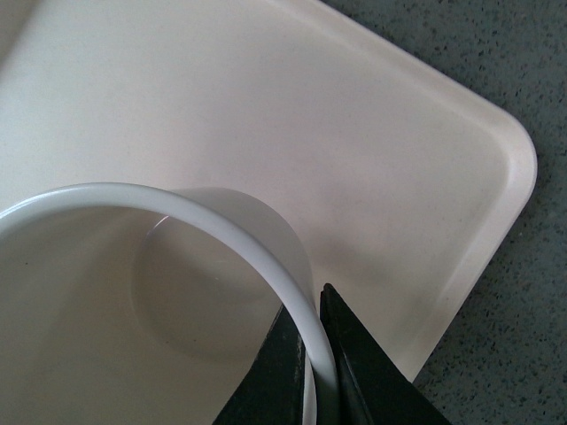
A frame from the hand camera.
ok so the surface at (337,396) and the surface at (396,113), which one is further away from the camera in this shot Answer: The surface at (396,113).
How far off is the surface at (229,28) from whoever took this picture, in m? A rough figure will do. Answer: Approximately 0.20 m.
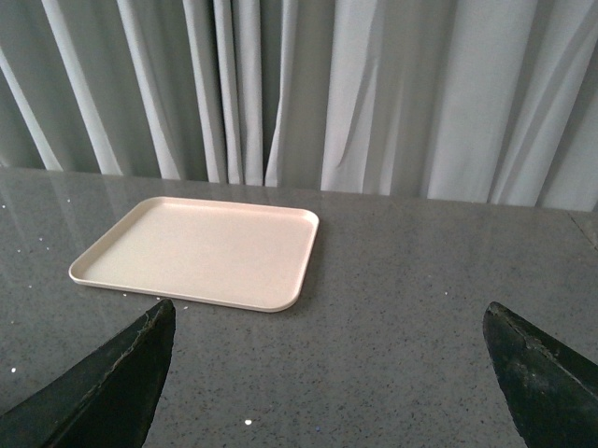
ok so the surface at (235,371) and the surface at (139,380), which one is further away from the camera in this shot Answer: The surface at (235,371).
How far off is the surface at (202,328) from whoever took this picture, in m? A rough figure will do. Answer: Approximately 0.41 m.
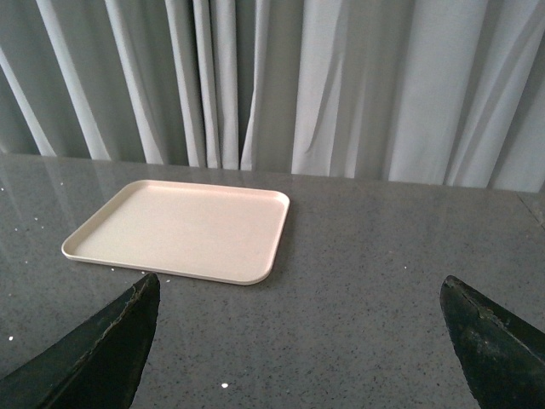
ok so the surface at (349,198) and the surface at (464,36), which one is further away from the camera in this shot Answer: The surface at (349,198).
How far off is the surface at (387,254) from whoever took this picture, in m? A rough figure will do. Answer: Approximately 0.48 m.
